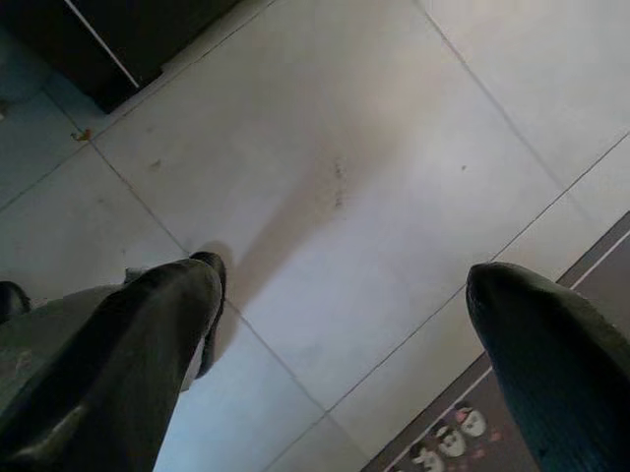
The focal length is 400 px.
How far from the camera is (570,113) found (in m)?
0.712

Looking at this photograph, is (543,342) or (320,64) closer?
(543,342)

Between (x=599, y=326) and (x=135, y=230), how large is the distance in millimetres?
658

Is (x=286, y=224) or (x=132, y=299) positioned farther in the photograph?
(x=286, y=224)

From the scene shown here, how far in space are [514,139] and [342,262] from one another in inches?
14.67

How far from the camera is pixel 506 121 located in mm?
692

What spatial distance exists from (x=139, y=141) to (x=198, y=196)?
4.96 inches

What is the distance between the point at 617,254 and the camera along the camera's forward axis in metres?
0.688

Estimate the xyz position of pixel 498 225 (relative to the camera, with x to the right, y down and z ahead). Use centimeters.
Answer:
(31.6, -1.1, 68.4)

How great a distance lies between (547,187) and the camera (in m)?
0.695

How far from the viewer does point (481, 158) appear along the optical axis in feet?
2.247

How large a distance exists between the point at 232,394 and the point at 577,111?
2.562 ft

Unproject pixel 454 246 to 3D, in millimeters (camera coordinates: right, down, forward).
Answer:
(236, 24, 675)

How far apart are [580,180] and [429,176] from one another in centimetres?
27.7

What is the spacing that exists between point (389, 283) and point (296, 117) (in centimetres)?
31.4

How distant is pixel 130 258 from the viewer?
635 mm

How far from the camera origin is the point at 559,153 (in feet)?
2.305

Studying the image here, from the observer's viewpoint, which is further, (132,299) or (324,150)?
(324,150)

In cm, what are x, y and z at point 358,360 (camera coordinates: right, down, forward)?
(7.3, 21.4, 66.4)

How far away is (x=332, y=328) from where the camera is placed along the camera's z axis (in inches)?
25.96

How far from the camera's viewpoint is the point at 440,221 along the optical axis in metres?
0.673
